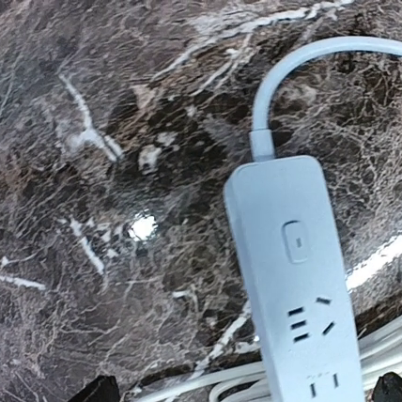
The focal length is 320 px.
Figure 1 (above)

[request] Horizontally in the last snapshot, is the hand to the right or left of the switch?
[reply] left
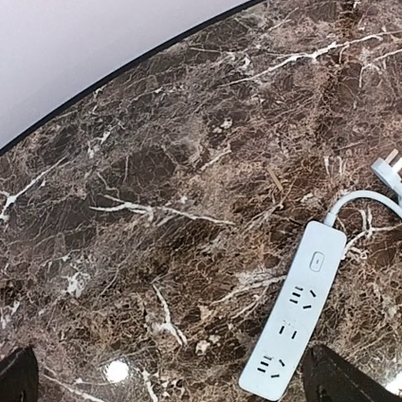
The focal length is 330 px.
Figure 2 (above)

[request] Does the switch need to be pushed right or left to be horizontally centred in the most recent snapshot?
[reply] left
